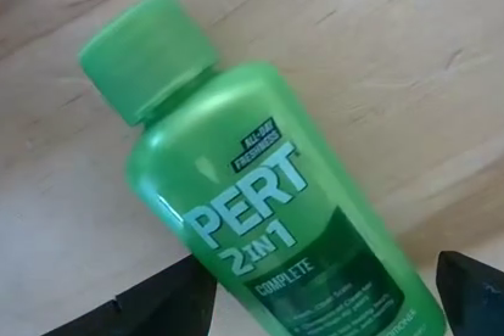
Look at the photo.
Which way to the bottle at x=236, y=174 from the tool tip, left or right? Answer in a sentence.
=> Horizontally, the bottle at x=236, y=174 is offset from the gripper to the left.
